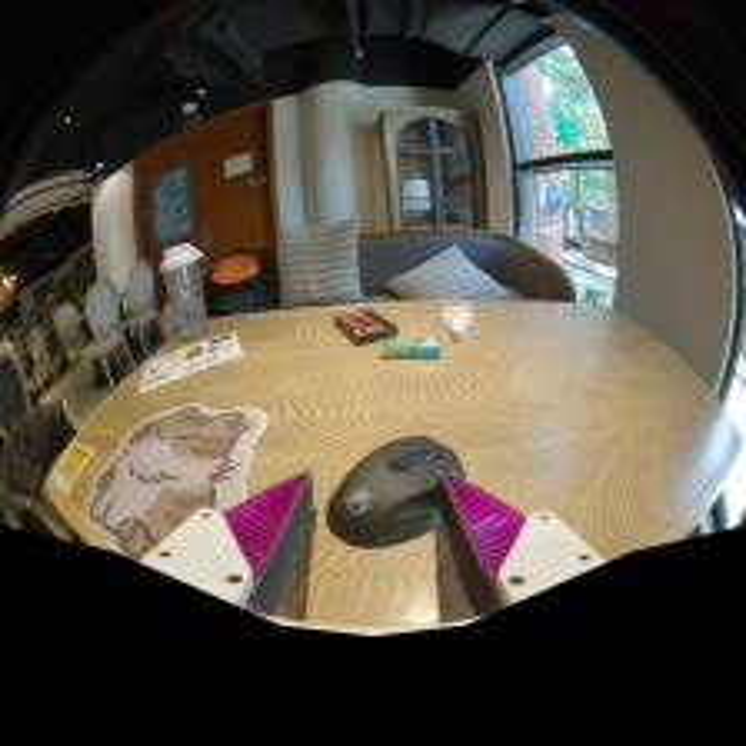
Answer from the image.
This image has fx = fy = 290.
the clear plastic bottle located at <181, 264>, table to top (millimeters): 205
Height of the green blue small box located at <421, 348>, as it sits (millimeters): 22
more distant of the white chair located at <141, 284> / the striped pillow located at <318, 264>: white chair
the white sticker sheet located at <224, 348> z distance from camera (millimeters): 524
